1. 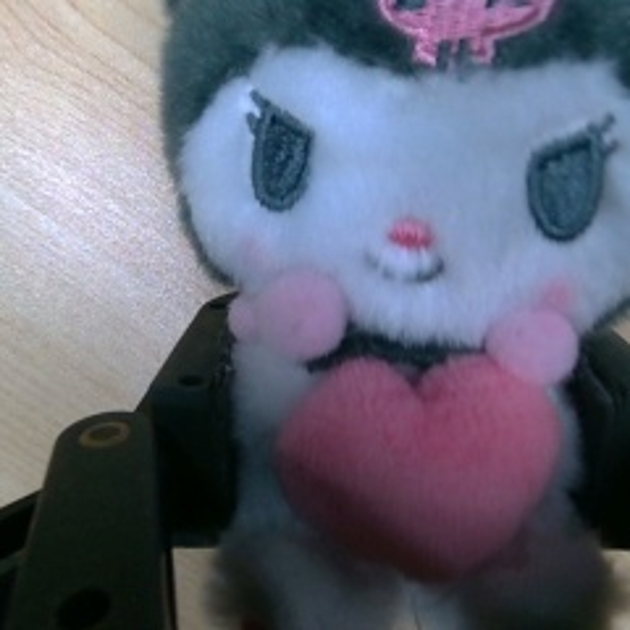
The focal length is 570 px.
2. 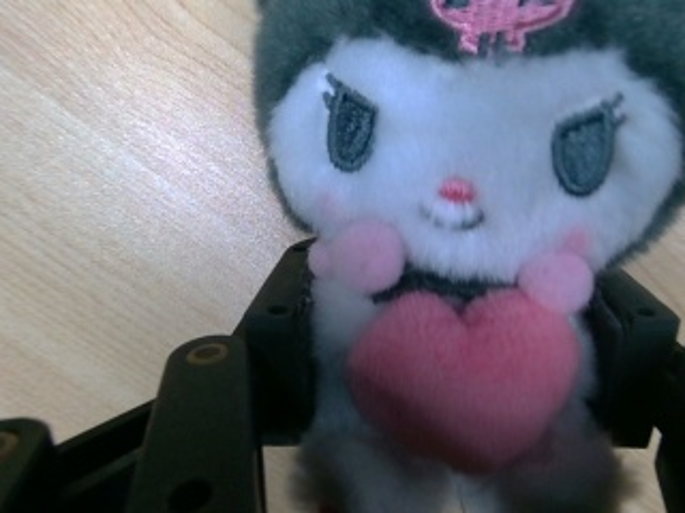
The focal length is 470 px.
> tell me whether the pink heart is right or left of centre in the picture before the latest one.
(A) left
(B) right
(B) right
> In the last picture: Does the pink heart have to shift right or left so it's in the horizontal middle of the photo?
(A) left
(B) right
(A) left
